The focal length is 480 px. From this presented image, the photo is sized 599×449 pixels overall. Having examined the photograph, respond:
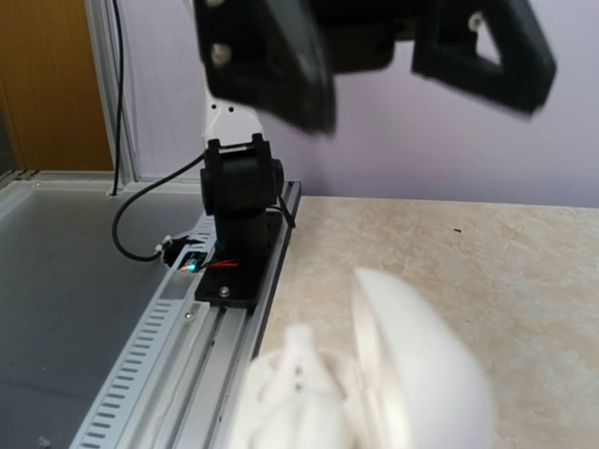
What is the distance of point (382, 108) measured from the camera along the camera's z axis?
27.43 inches

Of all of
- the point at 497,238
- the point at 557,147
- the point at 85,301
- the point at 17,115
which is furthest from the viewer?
the point at 17,115

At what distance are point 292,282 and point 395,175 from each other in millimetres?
300

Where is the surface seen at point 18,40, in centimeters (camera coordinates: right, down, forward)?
(-83.9, -55.9, 127.3)

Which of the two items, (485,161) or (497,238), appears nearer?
(497,238)

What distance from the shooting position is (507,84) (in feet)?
0.396

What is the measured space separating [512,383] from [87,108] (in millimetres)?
1354

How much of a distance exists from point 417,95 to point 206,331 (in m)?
0.453

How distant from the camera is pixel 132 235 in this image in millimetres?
643

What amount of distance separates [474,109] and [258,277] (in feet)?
1.351

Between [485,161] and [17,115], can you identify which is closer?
[485,161]

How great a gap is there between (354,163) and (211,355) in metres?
0.414

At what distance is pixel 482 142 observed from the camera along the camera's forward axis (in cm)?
70.1

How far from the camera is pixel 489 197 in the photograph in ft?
2.445

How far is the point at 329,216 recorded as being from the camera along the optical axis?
2.202 ft

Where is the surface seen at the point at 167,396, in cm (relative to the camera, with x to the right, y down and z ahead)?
(-11.2, 15.0, 39.8)

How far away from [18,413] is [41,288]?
194 mm

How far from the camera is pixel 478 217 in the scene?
0.657 m

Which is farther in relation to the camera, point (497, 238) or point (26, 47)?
point (26, 47)

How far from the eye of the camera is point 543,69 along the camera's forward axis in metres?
0.105

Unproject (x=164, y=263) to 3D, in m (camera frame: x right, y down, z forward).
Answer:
(-0.162, 0.048, 0.578)

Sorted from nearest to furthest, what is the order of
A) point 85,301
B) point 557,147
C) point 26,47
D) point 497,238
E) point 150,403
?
point 150,403 < point 85,301 < point 497,238 < point 557,147 < point 26,47

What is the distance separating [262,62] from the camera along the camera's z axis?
0.148 metres
